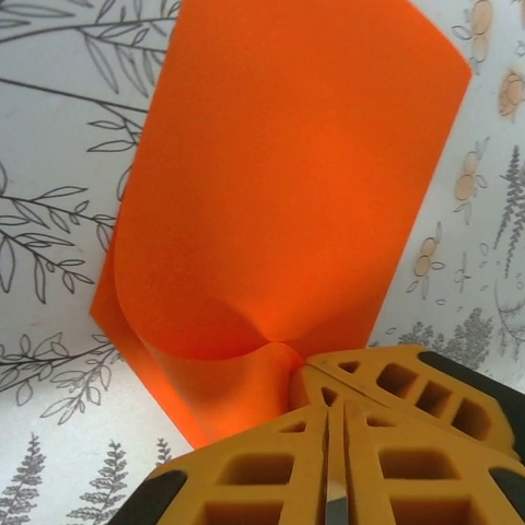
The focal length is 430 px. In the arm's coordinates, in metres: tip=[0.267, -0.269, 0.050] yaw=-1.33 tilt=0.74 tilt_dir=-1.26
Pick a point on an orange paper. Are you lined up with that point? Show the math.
Orange paper: at (302, 115)
Where the gripper would land if lowered straight down: (238, 346)
Offset right in the picture ~ 0.025 m
Offset up in the picture ~ 0.061 m
Picture right, in the arm's axes = (cos(yaw), sin(yaw)) = (cos(-1.33), sin(-1.33)) = (0.238, -0.971)
Picture up, in the arm's axes = (-sin(yaw), cos(yaw)) = (0.971, 0.238)
Move = offset right * picture right + offset up * picture up = 0.025 * (0.238, -0.971) + 0.061 * (0.971, 0.238) = (0.065, -0.010) m
Target = tip + move = (0.267, -0.269) + (0.065, -0.010) = (0.332, -0.279) m
Distance to move = sqrt(0.065**2 + (-0.010)**2) = 0.066 m
Lined up (within 0.02 m)? 0.066 >= 0.02, so no
